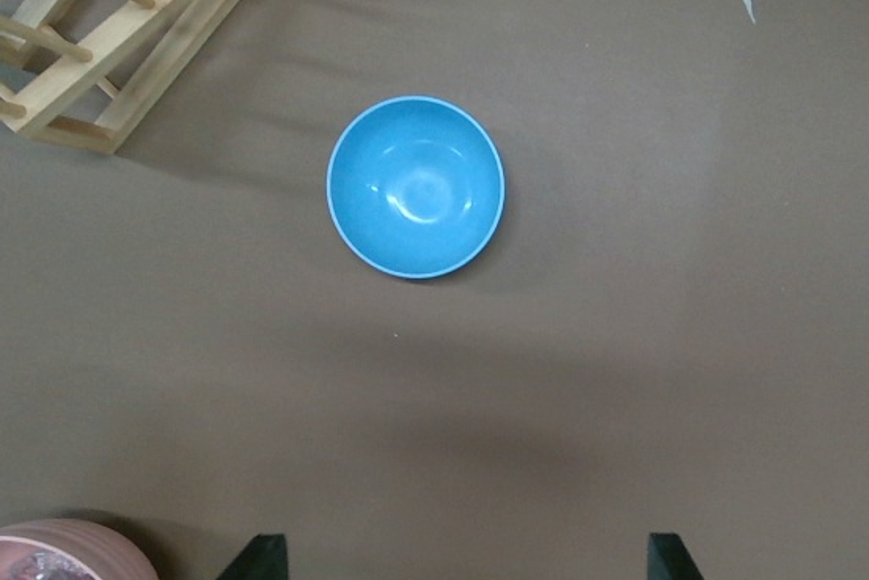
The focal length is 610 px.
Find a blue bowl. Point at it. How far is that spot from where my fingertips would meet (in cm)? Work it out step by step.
Where the fingertips would meet: pixel (469, 547), depth ~ 16.4 cm
Blue bowl: pixel (417, 189), depth ~ 49.5 cm
Forward = object depth - fingertip depth = 49.5 - 16.4 = 33.1 cm
Right of the fingertips ~ -6.3 cm
Down from the fingertips ~ -16.6 cm
Distance = sqrt(forward**2 + right**2 + down**2) = sqrt(33.1**2 + (-6.3)**2 + (-16.6)**2) = 37.6 cm
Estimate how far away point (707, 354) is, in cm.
52.0
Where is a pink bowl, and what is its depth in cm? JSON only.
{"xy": [95, 554], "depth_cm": 49.1}
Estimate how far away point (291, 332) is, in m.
0.530
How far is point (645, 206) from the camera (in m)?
0.504
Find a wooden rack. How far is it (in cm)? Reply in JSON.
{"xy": [110, 27], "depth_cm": 43.0}
